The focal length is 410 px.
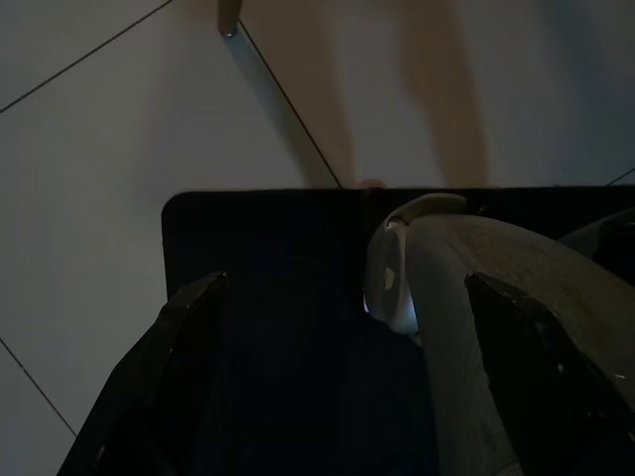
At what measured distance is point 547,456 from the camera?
76mm

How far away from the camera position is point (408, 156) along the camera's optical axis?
61.2cm

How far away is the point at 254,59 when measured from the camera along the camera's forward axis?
1.894ft

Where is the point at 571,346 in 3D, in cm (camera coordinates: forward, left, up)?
(7.4, -4.7, -2.0)

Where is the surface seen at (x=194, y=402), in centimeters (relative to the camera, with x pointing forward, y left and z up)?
(8.3, 2.5, -3.3)

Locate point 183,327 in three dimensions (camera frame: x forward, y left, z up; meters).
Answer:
(0.079, 0.027, -0.017)

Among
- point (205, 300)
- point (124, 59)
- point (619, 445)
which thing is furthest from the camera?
point (124, 59)

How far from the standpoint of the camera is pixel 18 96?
0.555 meters

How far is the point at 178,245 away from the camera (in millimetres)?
589

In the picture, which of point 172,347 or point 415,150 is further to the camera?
point 415,150

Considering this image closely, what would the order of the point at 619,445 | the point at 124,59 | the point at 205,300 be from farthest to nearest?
1. the point at 124,59
2. the point at 205,300
3. the point at 619,445

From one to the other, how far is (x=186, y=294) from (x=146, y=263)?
0.548 m

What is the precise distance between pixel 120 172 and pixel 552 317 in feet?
1.990

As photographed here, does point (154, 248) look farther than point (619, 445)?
Yes

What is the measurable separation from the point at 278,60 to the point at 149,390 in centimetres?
58.7

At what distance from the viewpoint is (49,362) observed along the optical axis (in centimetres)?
59.2

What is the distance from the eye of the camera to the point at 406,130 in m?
0.608

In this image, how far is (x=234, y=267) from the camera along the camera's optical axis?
600 millimetres

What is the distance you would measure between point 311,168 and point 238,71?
0.171 metres

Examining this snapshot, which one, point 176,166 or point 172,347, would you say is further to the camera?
point 176,166

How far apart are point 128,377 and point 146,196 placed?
563 millimetres

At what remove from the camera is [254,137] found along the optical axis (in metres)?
0.590

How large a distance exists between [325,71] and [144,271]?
1.296 feet
